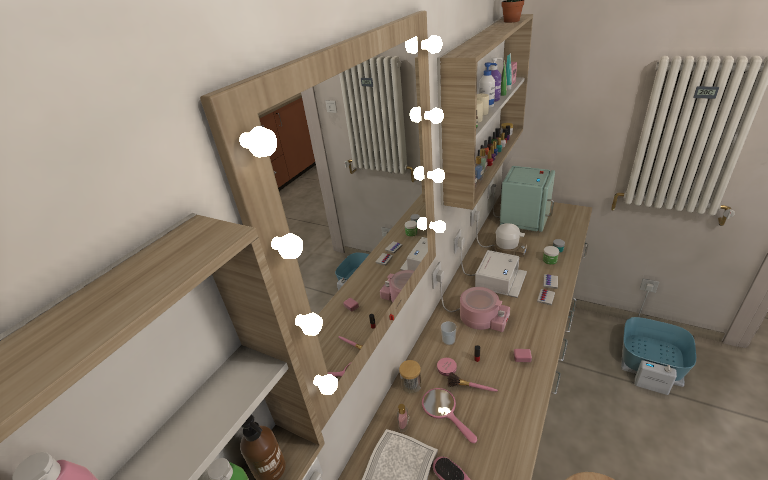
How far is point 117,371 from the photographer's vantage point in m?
0.568

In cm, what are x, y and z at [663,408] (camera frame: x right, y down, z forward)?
(143.7, 86.7, 217.5)

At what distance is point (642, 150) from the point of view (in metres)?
2.035

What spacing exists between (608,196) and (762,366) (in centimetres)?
125.3

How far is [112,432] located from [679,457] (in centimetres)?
235.7

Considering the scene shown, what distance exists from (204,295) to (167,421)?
0.200 meters

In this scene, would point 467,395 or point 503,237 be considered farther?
point 503,237

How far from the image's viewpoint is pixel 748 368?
2315 mm

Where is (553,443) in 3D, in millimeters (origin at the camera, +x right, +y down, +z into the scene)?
(835, 1002, 2083)

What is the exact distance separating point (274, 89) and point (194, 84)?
0.140 metres

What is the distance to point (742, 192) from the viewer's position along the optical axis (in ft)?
6.644

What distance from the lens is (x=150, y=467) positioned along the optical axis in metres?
0.596

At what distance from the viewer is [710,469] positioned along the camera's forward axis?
1.915 m

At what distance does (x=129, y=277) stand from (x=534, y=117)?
2.208 metres

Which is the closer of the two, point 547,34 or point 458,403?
point 458,403

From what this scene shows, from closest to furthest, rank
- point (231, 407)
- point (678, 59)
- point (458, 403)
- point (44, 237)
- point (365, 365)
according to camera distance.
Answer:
point (44, 237) → point (231, 407) → point (365, 365) → point (458, 403) → point (678, 59)

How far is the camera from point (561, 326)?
1680 mm

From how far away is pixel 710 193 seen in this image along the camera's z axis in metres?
2.002

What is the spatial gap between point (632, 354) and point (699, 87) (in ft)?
4.442

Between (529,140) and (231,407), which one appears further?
(529,140)

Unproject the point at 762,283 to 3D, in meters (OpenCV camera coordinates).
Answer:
(1.957, 0.225, 2.186)

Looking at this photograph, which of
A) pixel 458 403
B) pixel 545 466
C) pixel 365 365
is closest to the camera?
pixel 365 365

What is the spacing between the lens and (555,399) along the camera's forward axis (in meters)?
2.277
